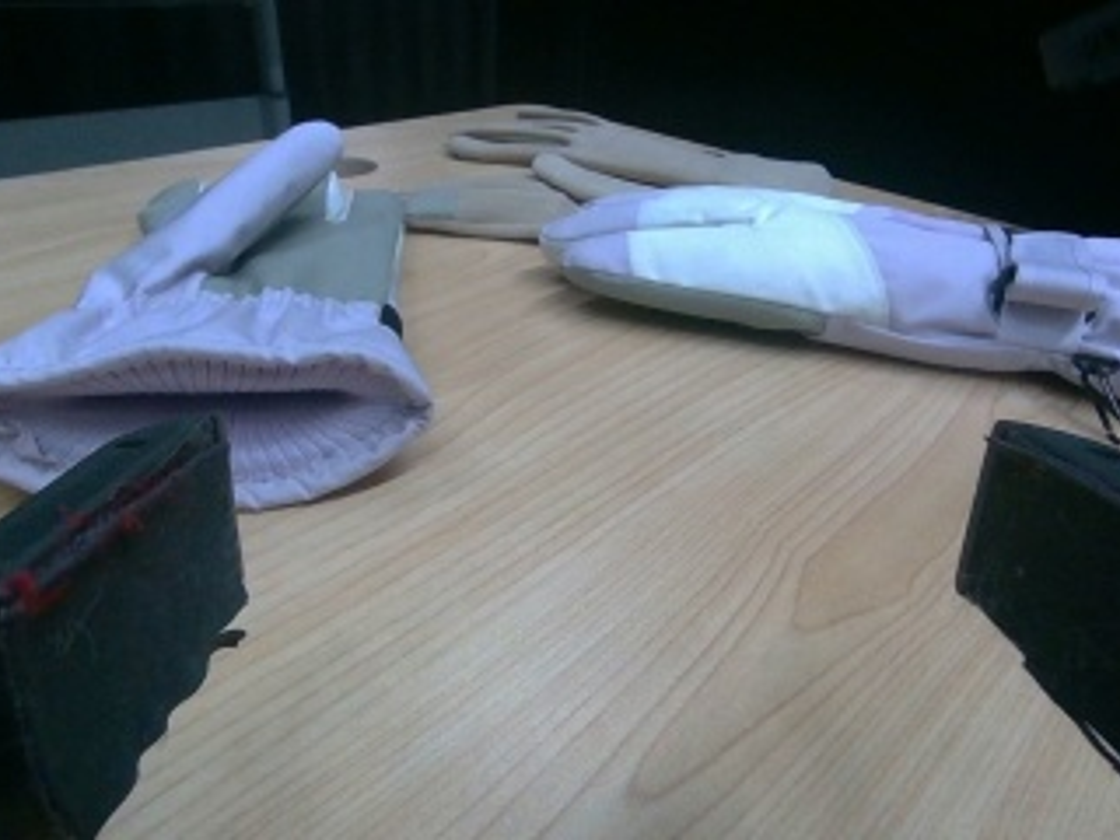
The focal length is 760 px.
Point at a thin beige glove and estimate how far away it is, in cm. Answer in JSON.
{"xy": [638, 155], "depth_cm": 46.3}
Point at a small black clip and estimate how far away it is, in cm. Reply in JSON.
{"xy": [1093, 365], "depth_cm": 25.4}
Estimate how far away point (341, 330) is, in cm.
21.1
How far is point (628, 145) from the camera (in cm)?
47.6
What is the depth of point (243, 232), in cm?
26.2
